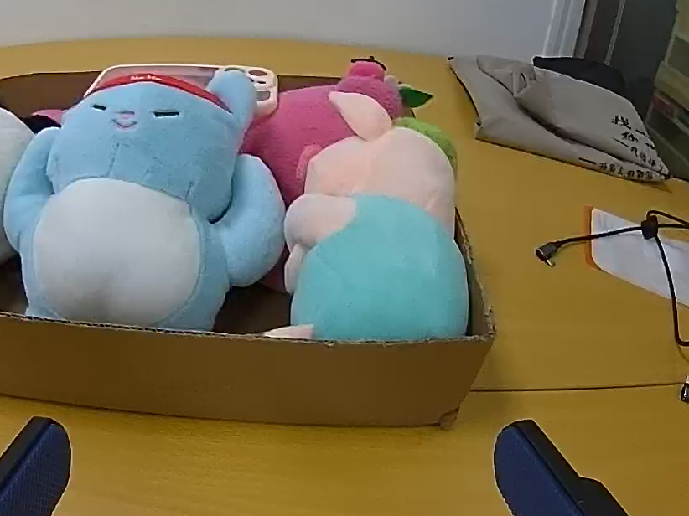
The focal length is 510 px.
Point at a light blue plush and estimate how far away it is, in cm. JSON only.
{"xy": [389, 278], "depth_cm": 23.9}
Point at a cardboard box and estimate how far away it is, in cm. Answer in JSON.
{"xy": [230, 373], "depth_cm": 24.7}
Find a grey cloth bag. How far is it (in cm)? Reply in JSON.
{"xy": [529, 108], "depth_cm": 61.3}
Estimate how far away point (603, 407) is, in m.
0.30
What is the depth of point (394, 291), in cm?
23.7
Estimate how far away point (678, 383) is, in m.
0.31
